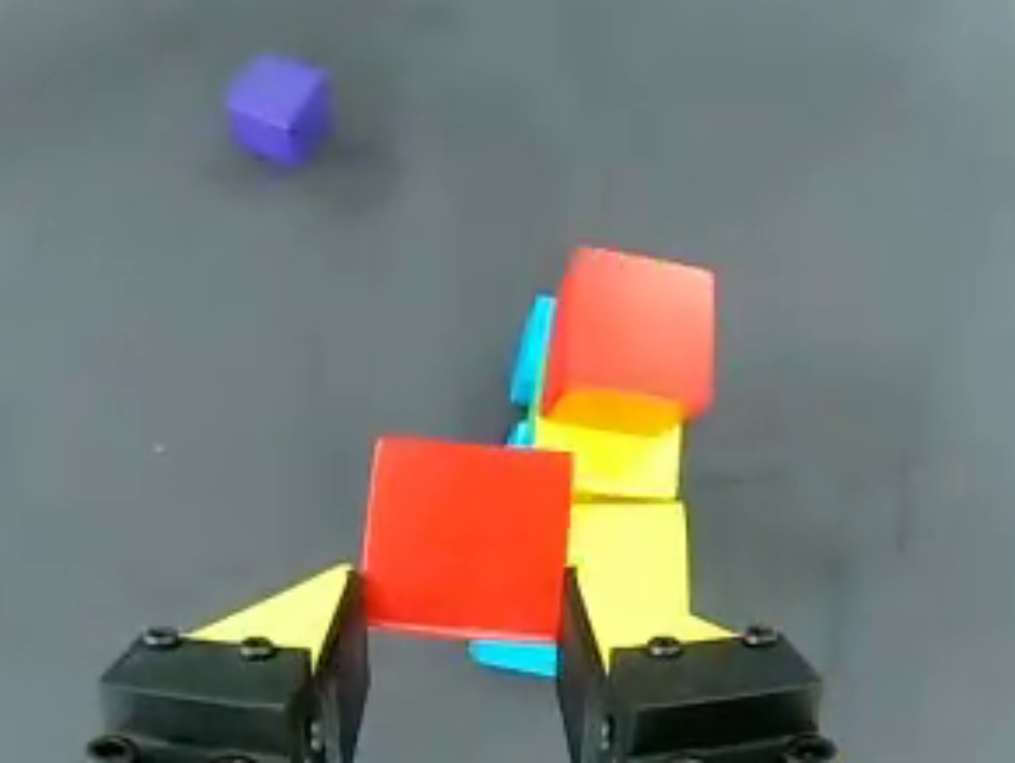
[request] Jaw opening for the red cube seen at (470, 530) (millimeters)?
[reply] Best guess: 30 mm.
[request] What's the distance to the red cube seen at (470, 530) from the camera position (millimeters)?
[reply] I'd say 107 mm.
